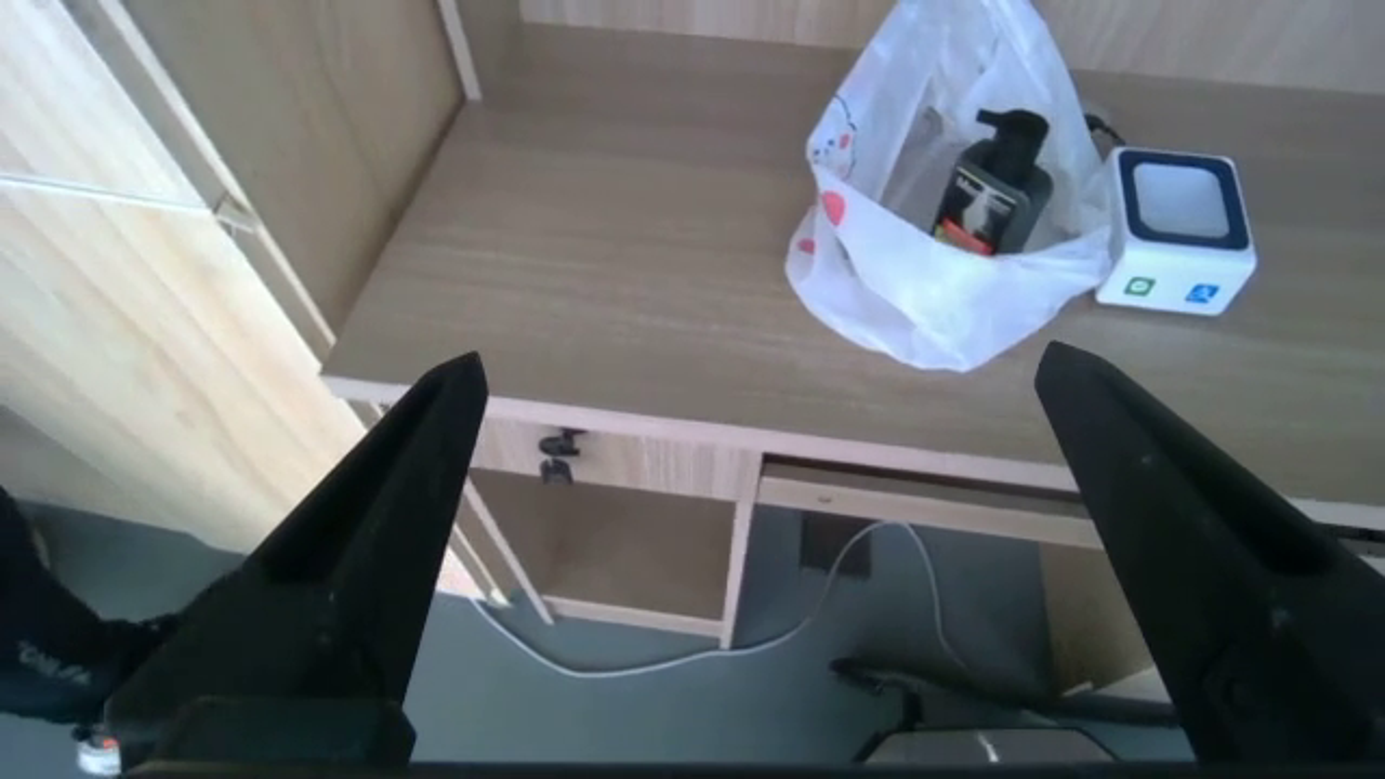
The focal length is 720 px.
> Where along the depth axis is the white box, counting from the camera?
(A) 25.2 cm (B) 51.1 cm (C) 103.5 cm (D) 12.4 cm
B
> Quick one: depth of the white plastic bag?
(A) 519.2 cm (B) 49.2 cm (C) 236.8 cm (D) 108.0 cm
B
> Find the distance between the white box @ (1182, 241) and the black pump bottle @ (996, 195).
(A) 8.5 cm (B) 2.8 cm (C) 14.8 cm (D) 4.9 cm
C
